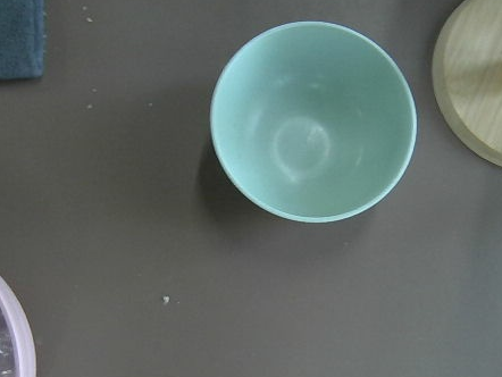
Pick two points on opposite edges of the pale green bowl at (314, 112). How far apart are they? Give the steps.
Physical size ≈ 13.3 cm
Opposite edges: (211, 122), (416, 122)
Size in the image = 416 - 211 = 205 px
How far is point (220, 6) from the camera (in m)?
0.406
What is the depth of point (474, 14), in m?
0.396
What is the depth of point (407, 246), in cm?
39.2
